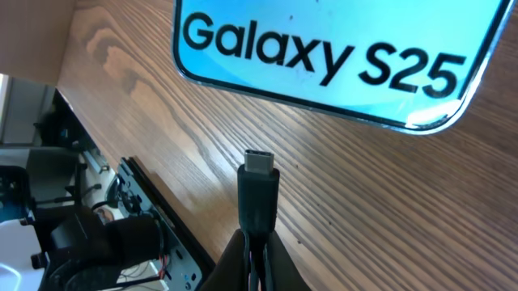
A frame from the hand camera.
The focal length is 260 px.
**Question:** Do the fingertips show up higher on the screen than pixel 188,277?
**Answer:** Yes

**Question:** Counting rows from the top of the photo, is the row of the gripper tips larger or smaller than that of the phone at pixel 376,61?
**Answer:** Larger

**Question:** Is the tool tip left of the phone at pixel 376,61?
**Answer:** Yes

